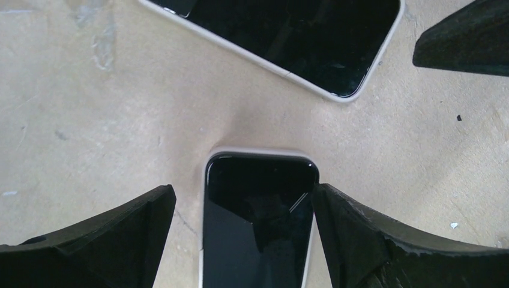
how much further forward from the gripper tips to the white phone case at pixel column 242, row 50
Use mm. About 61 mm.
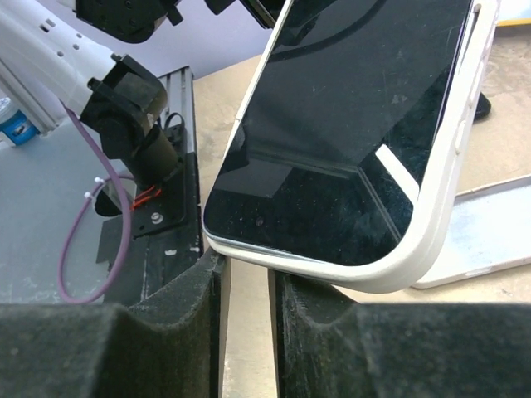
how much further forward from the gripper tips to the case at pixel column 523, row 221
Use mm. About 89 mm.
